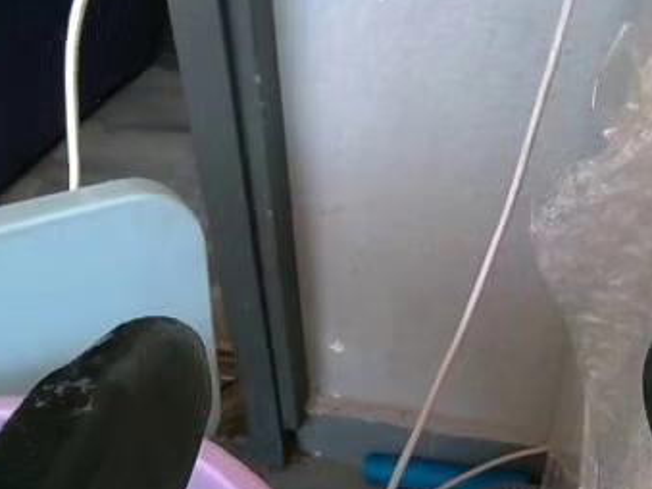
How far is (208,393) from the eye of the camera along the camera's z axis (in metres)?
0.11

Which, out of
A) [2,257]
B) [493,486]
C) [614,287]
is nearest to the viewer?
[614,287]

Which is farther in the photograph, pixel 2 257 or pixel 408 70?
pixel 408 70

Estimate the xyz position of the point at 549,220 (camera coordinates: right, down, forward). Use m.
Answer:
(0.056, -0.006, 0.195)

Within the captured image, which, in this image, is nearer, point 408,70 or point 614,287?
point 614,287

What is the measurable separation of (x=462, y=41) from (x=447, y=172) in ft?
0.45

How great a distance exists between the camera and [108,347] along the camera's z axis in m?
0.09

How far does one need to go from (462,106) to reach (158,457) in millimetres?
730

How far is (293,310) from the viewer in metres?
0.94

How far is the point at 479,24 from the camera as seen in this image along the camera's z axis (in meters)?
0.73

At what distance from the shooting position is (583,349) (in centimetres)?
23.8

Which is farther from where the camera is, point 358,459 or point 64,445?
point 358,459

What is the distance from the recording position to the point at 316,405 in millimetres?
1022

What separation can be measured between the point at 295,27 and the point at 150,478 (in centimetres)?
74.4

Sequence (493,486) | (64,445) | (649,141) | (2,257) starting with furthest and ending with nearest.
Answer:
1. (493,486)
2. (2,257)
3. (649,141)
4. (64,445)

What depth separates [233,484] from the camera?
32.5 cm

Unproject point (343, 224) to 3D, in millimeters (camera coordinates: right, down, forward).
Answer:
(21, -22, 886)

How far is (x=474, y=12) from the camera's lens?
729 millimetres

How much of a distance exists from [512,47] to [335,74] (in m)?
0.18

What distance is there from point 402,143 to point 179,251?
0.42 meters

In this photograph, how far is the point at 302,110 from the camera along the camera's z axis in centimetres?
83.1

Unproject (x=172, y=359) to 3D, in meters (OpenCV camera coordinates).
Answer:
(-0.018, 0.014, 0.094)

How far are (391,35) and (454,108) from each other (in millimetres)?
94
